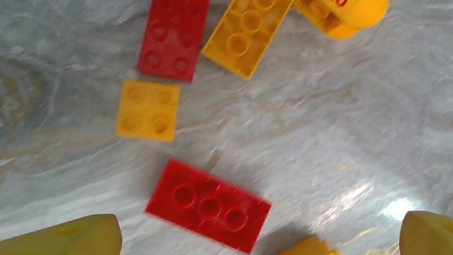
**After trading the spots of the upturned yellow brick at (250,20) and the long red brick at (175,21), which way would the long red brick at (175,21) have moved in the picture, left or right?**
right

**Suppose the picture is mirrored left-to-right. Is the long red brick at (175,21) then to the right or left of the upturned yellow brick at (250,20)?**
right

